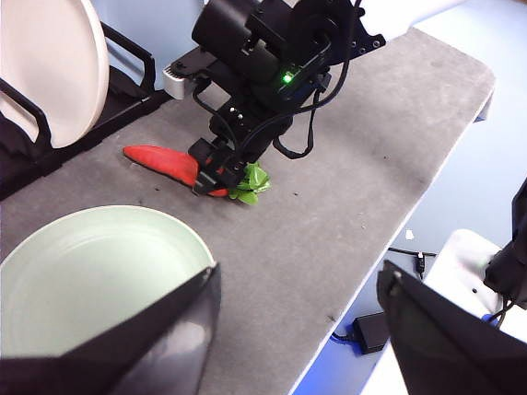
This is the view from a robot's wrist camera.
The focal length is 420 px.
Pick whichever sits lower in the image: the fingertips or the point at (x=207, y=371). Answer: the point at (x=207, y=371)
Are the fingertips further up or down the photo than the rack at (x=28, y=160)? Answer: down
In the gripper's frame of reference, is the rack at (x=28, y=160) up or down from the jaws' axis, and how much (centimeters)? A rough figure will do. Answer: 6 down
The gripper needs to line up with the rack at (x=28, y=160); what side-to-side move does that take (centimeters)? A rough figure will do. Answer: 30 left
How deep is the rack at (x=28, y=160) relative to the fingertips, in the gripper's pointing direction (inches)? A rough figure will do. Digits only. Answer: 13
